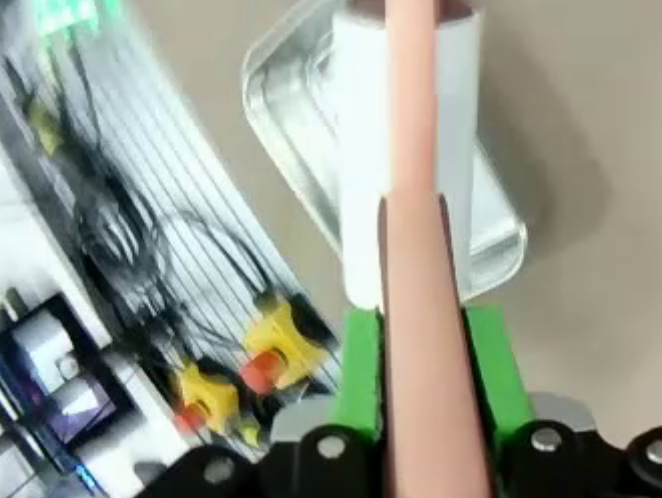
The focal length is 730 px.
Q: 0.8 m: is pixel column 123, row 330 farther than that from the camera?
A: Yes
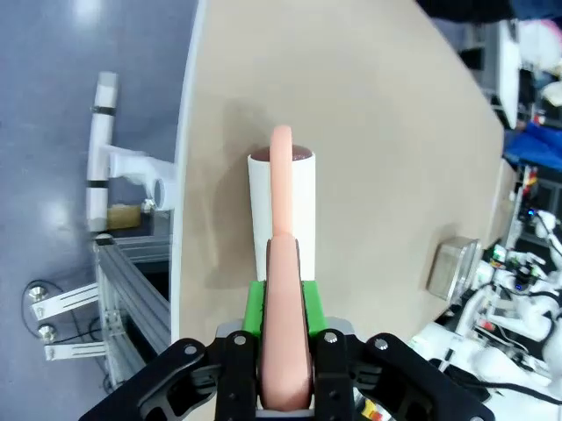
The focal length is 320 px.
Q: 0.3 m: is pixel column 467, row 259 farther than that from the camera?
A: Yes
